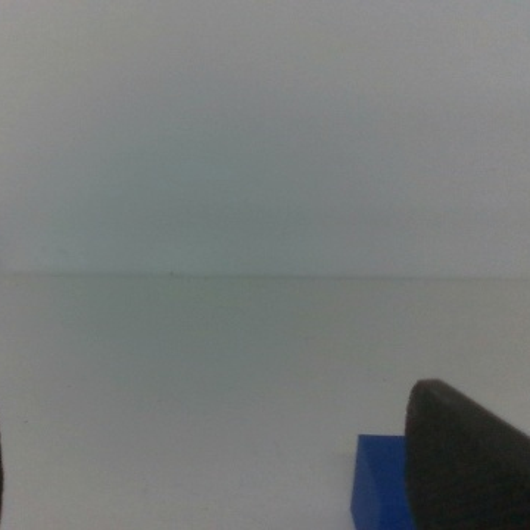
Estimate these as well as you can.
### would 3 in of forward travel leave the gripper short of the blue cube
Yes.

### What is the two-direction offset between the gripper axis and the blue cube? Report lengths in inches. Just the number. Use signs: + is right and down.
[+3.6, +5.7]

